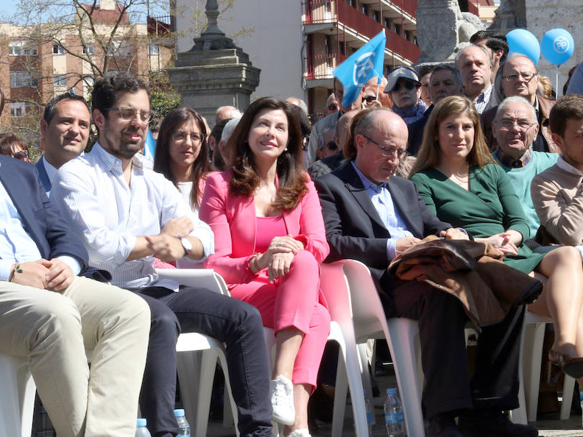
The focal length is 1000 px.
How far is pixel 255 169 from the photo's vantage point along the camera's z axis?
5.38 metres

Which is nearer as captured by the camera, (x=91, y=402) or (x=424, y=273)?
(x=91, y=402)

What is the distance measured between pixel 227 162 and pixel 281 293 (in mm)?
1018

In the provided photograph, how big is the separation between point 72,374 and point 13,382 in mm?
247

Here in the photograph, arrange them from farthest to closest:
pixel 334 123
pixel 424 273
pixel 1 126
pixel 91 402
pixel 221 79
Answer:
pixel 1 126
pixel 221 79
pixel 334 123
pixel 424 273
pixel 91 402

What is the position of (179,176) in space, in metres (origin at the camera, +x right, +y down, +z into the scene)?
(-0.70, -0.27, 6.29)

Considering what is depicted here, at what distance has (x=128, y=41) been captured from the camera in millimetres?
30210

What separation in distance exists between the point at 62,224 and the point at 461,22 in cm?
1277

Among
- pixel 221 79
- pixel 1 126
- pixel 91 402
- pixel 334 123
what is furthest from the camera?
pixel 1 126

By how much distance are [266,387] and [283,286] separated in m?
0.53

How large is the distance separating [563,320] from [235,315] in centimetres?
161

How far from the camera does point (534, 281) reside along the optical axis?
4772 mm

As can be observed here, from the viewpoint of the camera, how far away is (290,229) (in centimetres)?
519

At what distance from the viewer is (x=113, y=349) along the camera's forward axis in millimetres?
4060

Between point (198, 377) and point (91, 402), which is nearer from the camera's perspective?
point (91, 402)

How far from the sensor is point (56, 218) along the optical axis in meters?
4.63

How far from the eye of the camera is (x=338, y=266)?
5.09 m

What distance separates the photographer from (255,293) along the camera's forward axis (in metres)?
4.94

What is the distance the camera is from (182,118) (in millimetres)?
6247

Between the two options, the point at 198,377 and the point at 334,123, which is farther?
the point at 334,123

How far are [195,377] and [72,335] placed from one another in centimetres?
148

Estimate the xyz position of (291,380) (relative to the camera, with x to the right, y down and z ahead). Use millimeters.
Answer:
(-2, 741, 4582)

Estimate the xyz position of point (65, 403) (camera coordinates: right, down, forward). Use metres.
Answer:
(-0.87, 0.71, 3.87)
